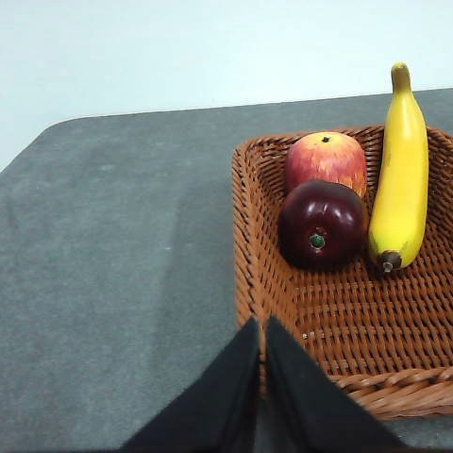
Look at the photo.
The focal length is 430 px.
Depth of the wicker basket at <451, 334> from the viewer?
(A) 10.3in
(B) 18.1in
A
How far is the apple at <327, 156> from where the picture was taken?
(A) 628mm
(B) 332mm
B
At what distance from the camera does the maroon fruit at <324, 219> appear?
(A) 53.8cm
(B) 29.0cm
B
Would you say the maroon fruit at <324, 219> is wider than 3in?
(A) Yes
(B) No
B
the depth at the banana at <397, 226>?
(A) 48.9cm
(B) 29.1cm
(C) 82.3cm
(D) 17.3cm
B
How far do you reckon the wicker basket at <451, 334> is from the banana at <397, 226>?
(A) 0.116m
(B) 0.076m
B
